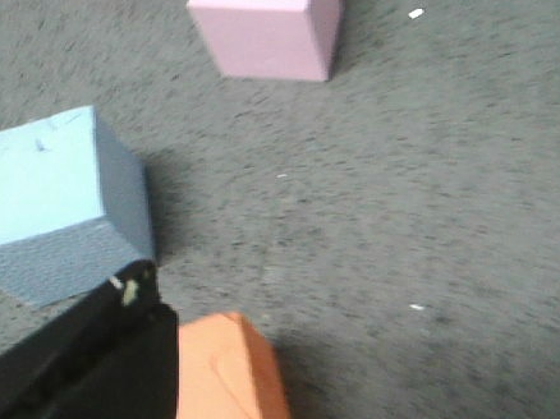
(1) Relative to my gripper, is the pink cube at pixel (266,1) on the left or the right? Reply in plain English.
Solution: Left.
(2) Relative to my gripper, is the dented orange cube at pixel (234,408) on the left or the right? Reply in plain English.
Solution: Left.
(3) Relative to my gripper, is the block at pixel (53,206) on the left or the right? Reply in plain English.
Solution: Left.
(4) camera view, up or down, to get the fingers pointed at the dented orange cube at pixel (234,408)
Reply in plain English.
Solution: Move the hand down.
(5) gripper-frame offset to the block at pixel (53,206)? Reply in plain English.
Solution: It's 0.134 m left, 0.053 m down and 0.139 m forward.
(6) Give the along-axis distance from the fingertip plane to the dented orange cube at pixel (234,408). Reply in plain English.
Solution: 0.069 m forward.
